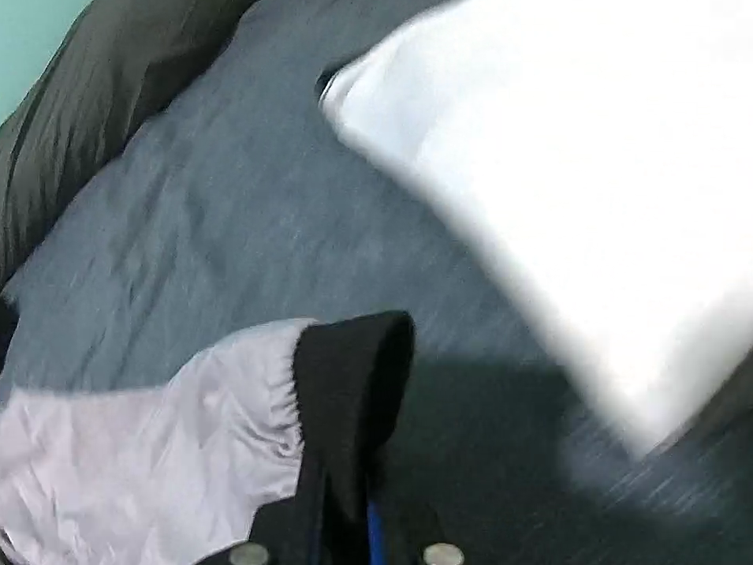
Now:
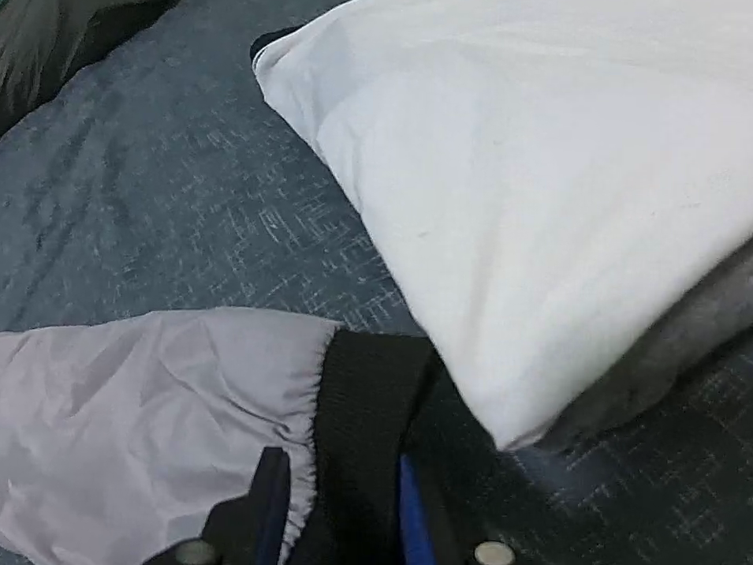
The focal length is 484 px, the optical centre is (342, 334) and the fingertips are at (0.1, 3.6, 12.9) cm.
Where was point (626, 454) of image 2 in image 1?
[748, 444]
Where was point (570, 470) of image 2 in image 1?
[699, 467]
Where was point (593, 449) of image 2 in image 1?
[719, 443]
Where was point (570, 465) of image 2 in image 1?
[699, 462]
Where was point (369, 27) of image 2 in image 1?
[437, 45]
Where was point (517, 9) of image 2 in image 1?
[579, 16]
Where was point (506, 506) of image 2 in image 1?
[633, 514]
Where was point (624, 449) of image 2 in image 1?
[746, 440]
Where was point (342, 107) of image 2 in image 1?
[435, 130]
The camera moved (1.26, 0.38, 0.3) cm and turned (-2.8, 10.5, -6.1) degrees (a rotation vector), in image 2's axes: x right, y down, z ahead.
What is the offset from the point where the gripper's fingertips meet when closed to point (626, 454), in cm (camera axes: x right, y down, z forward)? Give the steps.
Match in image 1: (748, 444)
Lens distortion: too large to triangulate
Depth by eye ≈ 13.5 cm
Right of the camera ≈ 9.3 cm
Down from the camera ≈ 3.9 cm
Offset = (right, down, depth) − fingertips = (9.3, 3.9, 13.5) − (0.1, 3.6, 12.9) = (9.2, 0.3, 0.6) cm
Between the fingers? no
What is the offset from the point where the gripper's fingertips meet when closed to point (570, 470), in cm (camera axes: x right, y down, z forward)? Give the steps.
Match in image 1: (699, 467)
Lens distortion: too large to triangulate
Depth by eye ≈ 14.1 cm
Right of the camera ≈ 7.5 cm
Down from the camera ≈ 4.5 cm
Offset = (right, down, depth) − fingertips = (7.5, 4.5, 14.1) − (0.1, 3.6, 12.9) = (7.4, 0.9, 1.2) cm
Between the fingers? no
